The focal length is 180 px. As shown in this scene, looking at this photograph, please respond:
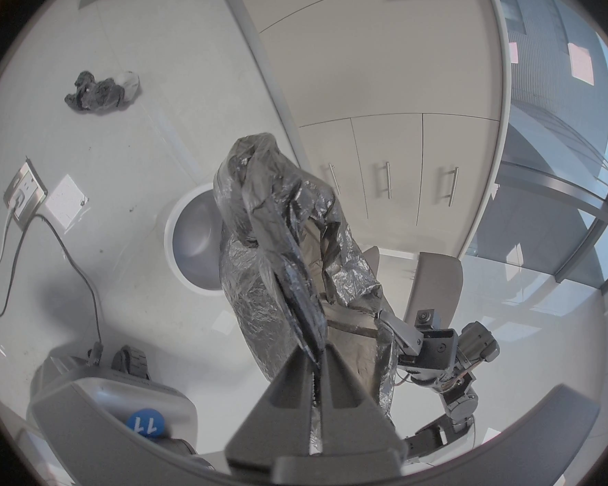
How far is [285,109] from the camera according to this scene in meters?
0.609

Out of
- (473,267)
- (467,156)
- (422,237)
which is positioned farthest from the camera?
(473,267)

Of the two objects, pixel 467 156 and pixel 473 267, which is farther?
pixel 473 267

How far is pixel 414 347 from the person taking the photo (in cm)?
15.1

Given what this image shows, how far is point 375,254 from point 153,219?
74.2cm

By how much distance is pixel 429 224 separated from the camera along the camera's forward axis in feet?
2.031

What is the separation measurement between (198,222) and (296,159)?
1.773 feet

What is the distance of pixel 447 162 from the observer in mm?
415

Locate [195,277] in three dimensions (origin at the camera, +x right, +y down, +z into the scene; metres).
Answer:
(-0.251, 0.077, 0.369)

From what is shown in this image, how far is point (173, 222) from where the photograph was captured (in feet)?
0.831

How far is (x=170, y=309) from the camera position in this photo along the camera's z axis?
1.531 feet

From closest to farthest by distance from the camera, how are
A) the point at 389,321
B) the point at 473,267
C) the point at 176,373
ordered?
the point at 389,321, the point at 176,373, the point at 473,267

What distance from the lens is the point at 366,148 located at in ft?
1.774

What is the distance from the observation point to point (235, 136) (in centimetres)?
53.7

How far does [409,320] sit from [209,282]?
759 millimetres

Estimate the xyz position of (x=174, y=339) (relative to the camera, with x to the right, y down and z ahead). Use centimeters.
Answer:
(-44.6, 32.2, 47.9)

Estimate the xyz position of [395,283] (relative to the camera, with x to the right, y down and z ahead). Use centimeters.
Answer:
(59.7, 26.3, 105.7)

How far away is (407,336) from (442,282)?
593 millimetres

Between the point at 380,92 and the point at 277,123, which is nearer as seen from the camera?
the point at 380,92

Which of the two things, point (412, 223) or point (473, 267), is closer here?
point (412, 223)

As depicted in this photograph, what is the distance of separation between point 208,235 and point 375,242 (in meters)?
0.771

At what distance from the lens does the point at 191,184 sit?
469 millimetres

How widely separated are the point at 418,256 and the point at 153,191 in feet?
2.978
